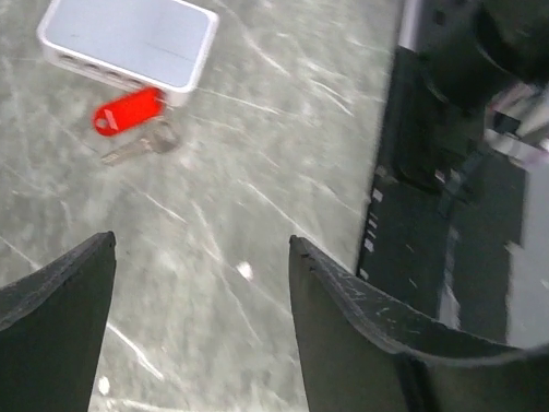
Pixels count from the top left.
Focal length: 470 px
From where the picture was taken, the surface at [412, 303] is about 0.333 m away.
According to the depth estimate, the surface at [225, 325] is 0.289 m from the camera.
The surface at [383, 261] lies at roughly 0.335 m from the camera.
